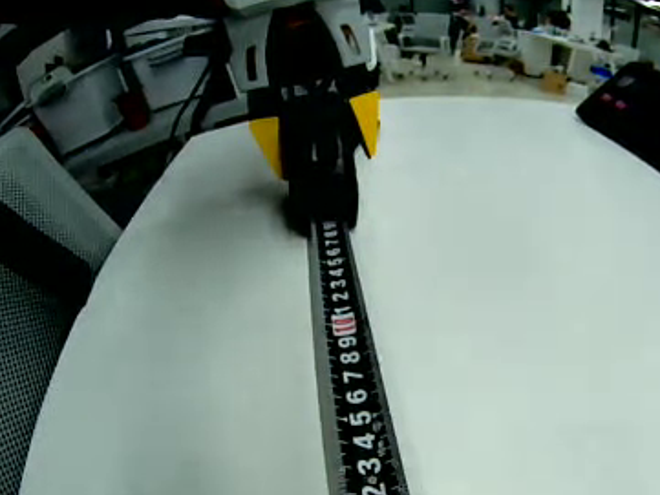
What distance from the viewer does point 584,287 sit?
18.4 cm

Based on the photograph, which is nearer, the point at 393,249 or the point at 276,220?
the point at 393,249

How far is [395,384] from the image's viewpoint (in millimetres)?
156

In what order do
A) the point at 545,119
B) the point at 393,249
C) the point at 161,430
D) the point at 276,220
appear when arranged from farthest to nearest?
1. the point at 545,119
2. the point at 276,220
3. the point at 393,249
4. the point at 161,430

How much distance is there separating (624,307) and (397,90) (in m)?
3.430

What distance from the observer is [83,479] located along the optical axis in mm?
136

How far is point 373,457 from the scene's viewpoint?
0.395 ft

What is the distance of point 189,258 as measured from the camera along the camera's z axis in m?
0.273

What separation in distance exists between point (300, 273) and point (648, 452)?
20.8 cm

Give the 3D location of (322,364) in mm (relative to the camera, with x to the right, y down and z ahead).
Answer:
(-4, 52, 166)

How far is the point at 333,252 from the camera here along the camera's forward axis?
0.225 meters

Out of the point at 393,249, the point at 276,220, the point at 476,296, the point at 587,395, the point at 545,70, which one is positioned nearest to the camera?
the point at 587,395

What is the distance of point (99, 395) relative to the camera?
0.589 ft

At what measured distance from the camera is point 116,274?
28.0cm

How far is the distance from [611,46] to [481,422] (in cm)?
526.4

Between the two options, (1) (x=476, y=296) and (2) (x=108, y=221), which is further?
(2) (x=108, y=221)

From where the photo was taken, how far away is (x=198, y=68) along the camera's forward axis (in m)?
1.161

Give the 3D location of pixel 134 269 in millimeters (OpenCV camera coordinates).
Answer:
(-154, 10, 278)

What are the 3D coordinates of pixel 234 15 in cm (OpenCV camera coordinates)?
(-7.2, -16.9, 23.7)

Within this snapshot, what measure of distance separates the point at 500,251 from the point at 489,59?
4.718 m

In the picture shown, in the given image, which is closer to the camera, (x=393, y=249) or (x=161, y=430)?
(x=161, y=430)

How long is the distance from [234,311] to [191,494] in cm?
10.6

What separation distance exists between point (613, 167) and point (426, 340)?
0.306 metres
